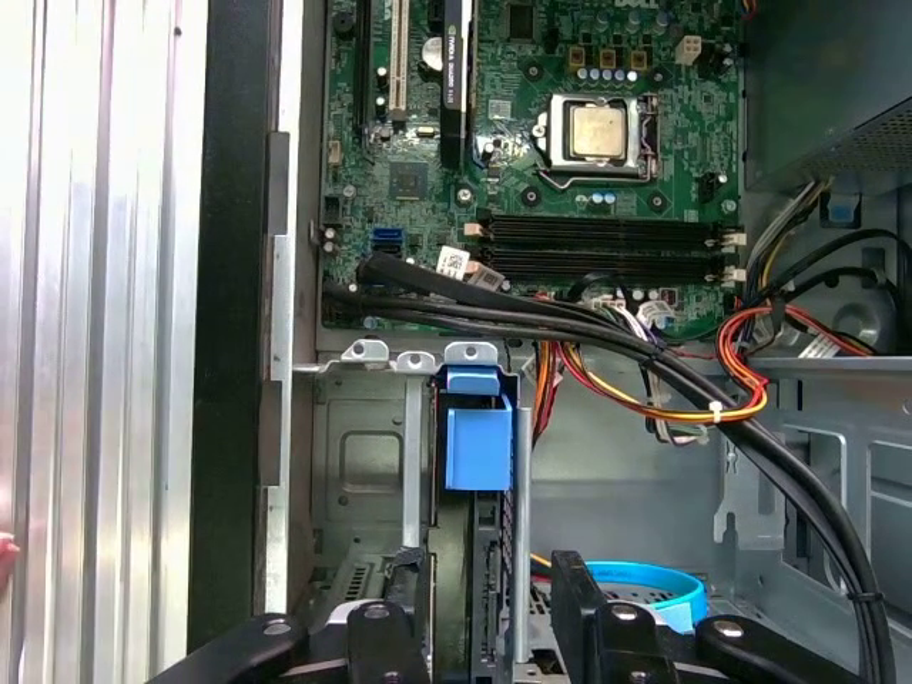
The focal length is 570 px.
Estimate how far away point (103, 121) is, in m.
0.335
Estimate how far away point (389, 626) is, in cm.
10.1
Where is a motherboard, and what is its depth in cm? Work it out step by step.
Pixel: (523, 146)
Edge pixels: (325, 162), (738, 168)
Span in pixels = √((738 - 325)² + (168 - 162)²) = 413 px
Real span ≈ 24.4 cm
Depth = focal length · real span / span in pixels = 570 · 24.4 / 413 = 33.7 cm
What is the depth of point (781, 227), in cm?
32.1
